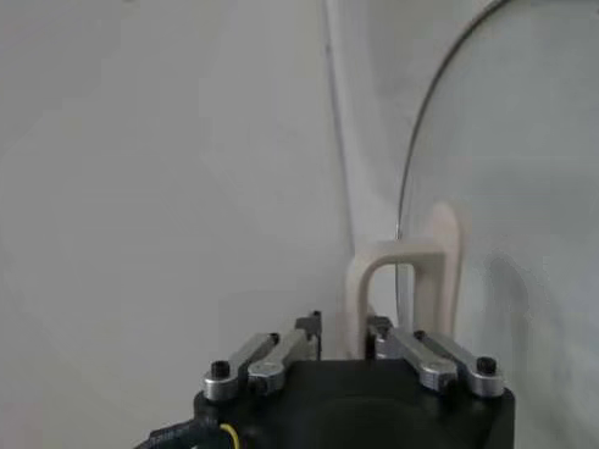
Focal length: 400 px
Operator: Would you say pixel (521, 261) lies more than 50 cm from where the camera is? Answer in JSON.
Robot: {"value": false}
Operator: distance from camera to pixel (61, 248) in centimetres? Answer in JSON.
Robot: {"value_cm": 59.6}
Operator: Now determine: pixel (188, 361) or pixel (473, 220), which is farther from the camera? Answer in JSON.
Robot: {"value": "pixel (188, 361)"}
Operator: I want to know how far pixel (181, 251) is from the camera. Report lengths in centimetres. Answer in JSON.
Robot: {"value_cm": 61.1}
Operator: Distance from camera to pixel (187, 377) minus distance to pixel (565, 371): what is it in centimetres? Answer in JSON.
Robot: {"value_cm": 49.7}
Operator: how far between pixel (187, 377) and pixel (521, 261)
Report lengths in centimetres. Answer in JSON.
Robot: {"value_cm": 60.4}
